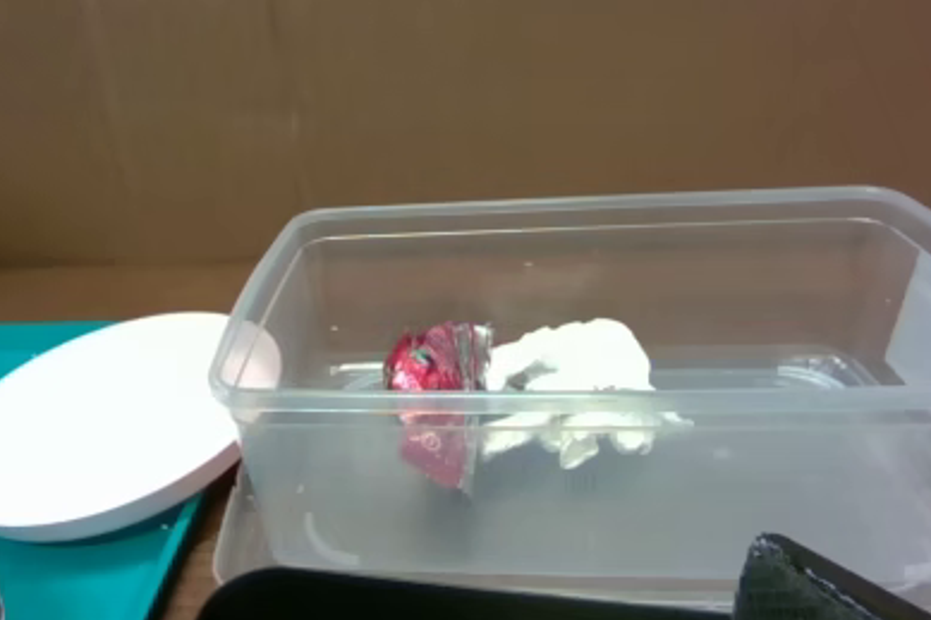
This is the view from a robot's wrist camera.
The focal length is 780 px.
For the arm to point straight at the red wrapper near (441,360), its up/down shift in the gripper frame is 13.1 cm down.
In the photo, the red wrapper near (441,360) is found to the right of the gripper.
